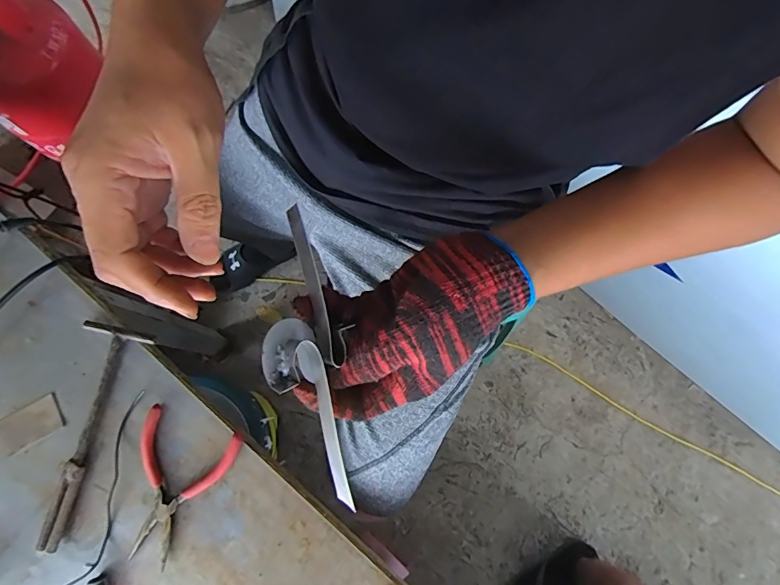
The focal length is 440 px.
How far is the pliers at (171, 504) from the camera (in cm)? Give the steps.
Edges: (239, 432), (129, 560)
Actual size parallel to the image plane ≈ 17.2 cm
Size in the image = √((239 − 129)² + (560 − 432)²) = 169 px
Distance from the camera = focal length × actual size ÷ size in the image = 440 × 17.2 ÷ 169 = 44.8 cm
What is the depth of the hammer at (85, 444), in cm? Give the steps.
Edges: (122, 338), (46, 553)
Actual size parallel to the image plane ≈ 23.7 cm
Size in the image = √((122 − 46)² + (553 − 338)²) = 228 px
Distance from the camera = focal length × actual size ÷ size in the image = 440 × 23.7 ÷ 228 = 45.7 cm
